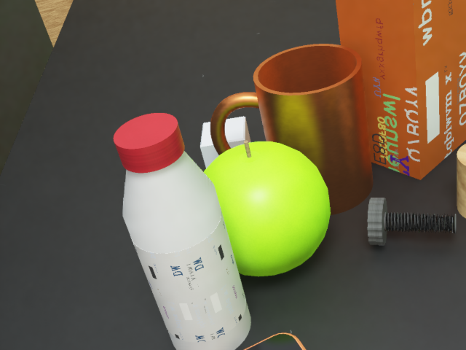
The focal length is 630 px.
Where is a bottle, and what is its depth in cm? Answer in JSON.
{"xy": [180, 237], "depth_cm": 29.0}
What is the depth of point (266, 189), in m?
0.337
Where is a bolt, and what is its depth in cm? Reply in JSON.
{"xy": [402, 222], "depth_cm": 37.2}
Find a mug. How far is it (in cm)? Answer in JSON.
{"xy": [312, 115], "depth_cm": 37.2}
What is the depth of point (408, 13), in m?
0.361
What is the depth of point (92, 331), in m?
0.374
